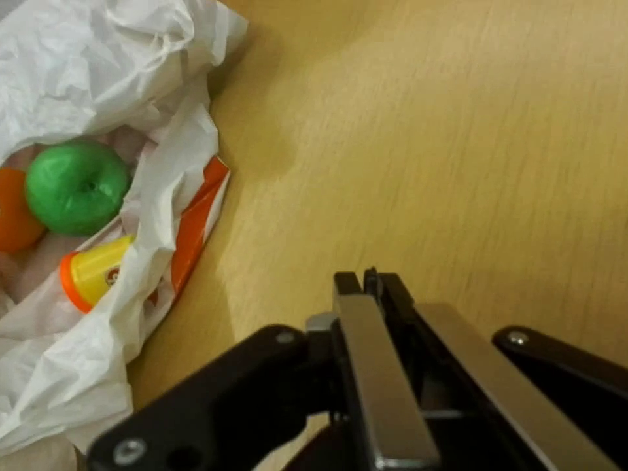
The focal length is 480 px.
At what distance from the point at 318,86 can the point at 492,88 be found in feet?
0.420

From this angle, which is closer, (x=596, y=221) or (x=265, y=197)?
(x=596, y=221)

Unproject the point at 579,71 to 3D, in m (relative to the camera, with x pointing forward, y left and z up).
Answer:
(0.292, -0.154, 0.096)

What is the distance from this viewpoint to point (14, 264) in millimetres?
441

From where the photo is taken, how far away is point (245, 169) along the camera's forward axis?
37.4 cm

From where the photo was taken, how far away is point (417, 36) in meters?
0.353

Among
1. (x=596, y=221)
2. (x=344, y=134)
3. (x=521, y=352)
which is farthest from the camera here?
(x=344, y=134)

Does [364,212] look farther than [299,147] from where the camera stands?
No

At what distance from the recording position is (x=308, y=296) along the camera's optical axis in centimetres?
30.9

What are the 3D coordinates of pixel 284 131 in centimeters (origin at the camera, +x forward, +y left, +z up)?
(37.2, 2.4, 8.0)

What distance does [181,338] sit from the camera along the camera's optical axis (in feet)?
1.112

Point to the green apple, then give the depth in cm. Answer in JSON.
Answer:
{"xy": [78, 190], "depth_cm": 35.9}

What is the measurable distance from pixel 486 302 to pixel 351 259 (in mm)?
83

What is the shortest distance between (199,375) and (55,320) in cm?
33.4

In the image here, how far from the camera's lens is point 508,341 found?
125 millimetres

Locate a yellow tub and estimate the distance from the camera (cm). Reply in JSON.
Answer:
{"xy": [103, 268], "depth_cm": 33.9}

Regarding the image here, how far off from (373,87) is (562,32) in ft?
0.391

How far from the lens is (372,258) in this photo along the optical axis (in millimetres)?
301

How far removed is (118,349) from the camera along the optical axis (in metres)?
0.274

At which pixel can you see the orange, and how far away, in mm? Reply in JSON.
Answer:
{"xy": [5, 212], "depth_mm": 401}
